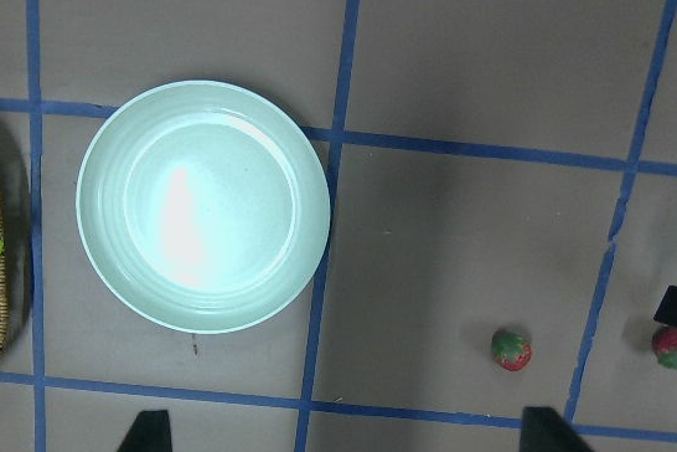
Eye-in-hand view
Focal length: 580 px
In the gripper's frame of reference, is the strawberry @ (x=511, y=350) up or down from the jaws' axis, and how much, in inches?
down: 3.2 inches
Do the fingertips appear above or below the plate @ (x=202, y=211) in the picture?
below
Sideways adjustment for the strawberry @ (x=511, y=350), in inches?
right: 6.0 inches
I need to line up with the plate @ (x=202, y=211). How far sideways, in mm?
left: 98 millimetres
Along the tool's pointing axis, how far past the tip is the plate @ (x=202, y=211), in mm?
314 millimetres
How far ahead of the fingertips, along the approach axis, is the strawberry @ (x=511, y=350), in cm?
30.8 centimetres
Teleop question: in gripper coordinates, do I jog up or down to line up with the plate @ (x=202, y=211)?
up
